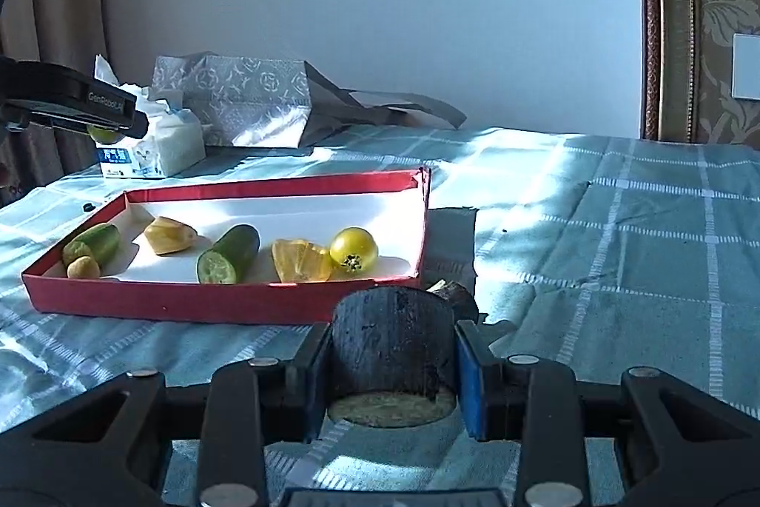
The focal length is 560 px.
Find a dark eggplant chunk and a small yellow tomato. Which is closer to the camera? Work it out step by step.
Dark eggplant chunk: pixel (394, 340), depth ≈ 12.0 cm
Small yellow tomato: pixel (353, 249), depth ≈ 39.2 cm
Compare the depths: 12.0 < 39.2
Answer: dark eggplant chunk
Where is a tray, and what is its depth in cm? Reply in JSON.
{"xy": [220, 303], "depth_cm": 35.0}
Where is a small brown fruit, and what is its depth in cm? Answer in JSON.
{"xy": [83, 269], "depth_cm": 39.9}
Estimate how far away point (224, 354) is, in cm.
32.9
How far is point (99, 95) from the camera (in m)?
0.251
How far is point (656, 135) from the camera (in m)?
0.713
